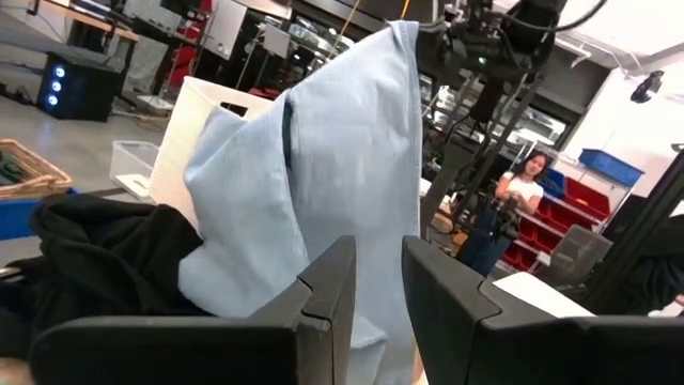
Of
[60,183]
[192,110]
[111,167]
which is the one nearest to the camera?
[192,110]

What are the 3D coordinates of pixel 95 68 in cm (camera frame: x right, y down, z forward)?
(-241.1, -122.6, 330.2)

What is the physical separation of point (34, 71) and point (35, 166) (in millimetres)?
2177

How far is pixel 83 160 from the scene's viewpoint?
272.2 cm

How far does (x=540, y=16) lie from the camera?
18.17 inches

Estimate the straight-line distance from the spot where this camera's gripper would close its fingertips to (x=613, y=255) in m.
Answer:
0.790

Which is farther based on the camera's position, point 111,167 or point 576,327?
point 111,167

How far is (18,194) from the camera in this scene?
1662 millimetres

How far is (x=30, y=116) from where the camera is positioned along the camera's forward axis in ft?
9.832

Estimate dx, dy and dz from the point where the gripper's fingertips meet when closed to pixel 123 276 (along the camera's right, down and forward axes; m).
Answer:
(-0.261, 0.072, 0.278)

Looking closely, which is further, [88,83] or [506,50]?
[88,83]

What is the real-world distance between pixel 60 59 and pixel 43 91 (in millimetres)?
357

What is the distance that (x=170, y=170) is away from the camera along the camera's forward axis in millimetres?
594

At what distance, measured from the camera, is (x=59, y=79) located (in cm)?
316.0

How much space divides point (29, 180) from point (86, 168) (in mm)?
979

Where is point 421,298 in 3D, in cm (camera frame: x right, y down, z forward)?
(1.9, 2.5, 8.4)

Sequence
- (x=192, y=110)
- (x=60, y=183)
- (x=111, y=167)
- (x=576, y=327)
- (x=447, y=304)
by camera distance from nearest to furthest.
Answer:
(x=576, y=327) < (x=447, y=304) < (x=192, y=110) < (x=60, y=183) < (x=111, y=167)

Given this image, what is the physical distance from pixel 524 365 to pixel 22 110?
419.2cm

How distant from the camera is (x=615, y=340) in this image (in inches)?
1.36

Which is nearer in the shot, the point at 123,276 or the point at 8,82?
the point at 123,276

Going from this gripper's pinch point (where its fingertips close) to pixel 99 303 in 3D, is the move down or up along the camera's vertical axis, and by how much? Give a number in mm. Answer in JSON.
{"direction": "down", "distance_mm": 96}

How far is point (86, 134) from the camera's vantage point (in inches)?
125.63

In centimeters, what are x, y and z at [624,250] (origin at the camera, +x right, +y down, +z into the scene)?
(55.4, 10.9, 67.9)

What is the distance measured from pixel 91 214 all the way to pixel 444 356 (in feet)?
1.552

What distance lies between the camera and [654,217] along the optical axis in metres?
0.664

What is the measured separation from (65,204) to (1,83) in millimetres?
4020

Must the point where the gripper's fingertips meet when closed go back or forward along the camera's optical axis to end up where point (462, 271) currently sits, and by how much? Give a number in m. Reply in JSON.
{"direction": "back", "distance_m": 0.030}
